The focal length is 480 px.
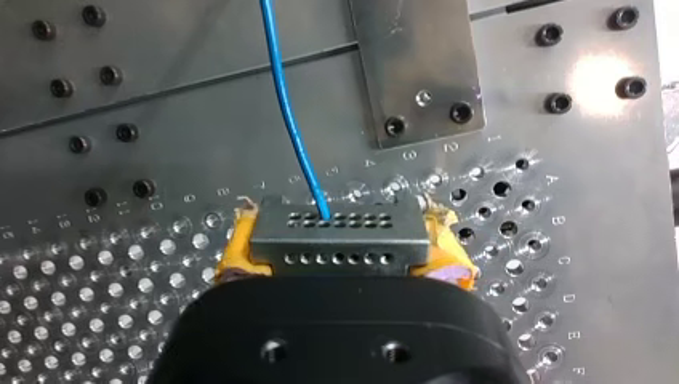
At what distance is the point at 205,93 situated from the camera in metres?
0.250

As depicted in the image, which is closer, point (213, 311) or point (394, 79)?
point (213, 311)

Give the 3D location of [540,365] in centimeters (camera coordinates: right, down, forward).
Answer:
(11.1, 8.9, 26.9)

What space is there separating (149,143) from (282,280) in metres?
0.201

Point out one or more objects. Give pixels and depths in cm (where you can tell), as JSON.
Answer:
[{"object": "grey connector", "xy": [337, 232], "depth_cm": 11.3}, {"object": "perforated table", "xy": [96, 304], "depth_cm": 28.8}, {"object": "blue cable", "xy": [285, 112]}]

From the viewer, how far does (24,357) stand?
305 millimetres

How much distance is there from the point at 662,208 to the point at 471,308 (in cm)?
20.8

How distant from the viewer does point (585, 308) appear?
25.8 cm

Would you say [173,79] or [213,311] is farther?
[173,79]

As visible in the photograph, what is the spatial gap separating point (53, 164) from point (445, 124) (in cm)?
21.7

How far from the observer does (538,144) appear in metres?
0.243

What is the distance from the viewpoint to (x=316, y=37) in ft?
0.786

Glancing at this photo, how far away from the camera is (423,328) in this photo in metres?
0.077

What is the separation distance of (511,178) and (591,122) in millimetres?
45

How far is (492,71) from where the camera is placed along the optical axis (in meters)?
0.238

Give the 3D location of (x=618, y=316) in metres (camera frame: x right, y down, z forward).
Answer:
(0.146, 0.058, 0.256)

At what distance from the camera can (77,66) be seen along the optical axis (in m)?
0.258

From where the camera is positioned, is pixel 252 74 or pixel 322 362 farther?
pixel 252 74
